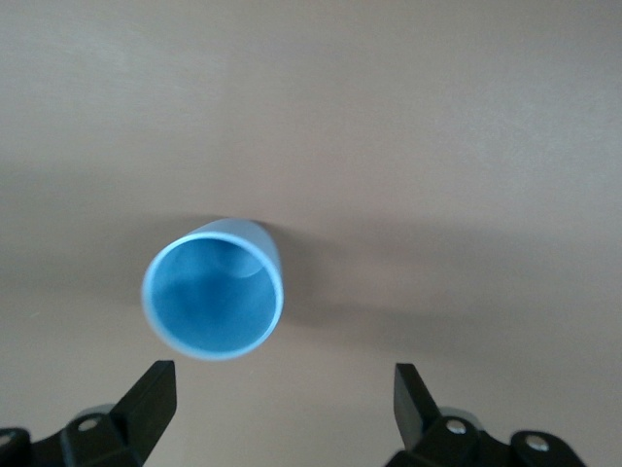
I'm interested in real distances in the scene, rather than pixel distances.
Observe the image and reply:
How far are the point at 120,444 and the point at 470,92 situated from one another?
12.29 inches

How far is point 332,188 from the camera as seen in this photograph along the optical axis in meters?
0.310

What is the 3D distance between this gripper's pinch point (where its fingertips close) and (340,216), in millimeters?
173

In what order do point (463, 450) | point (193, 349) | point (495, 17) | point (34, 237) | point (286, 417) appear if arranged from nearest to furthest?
1. point (463, 450)
2. point (193, 349)
3. point (495, 17)
4. point (34, 237)
5. point (286, 417)

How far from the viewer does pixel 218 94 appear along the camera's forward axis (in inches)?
11.43

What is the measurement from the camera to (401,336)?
34.3 cm

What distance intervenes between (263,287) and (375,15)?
22.6 centimetres

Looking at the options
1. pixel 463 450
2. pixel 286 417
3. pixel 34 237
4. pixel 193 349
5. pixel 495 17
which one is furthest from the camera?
pixel 286 417

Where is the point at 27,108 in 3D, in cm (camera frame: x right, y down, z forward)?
(-22.1, -9.8, 28.8)

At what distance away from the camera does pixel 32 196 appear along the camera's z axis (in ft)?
0.997

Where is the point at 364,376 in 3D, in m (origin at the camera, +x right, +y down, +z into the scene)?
(0.048, 0.132, 0.352)

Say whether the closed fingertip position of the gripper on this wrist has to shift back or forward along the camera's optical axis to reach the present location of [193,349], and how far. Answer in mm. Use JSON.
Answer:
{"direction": "forward", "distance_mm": 70}

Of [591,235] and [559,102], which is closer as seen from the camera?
[559,102]

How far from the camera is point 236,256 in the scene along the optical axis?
1.056 ft

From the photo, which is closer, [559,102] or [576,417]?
[559,102]

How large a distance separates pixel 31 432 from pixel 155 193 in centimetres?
26.7

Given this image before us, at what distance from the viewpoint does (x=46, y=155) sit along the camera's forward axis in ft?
0.973

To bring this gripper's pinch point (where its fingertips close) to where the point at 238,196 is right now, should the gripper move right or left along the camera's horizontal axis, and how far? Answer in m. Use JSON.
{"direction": "left", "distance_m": 0.051}

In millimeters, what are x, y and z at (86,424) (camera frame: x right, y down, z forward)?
(-64, 54, 105)

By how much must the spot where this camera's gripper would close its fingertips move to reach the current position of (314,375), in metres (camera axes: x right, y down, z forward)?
(0.012, 0.071, 0.187)

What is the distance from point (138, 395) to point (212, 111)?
8.96 inches

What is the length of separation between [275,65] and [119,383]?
313mm

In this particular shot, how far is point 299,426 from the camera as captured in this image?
1.192ft

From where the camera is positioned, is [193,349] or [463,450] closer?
[463,450]

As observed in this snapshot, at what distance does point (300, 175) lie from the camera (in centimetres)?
30.7

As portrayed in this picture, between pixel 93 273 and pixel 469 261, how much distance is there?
32.6cm

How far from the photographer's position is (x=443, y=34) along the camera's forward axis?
28.5 cm
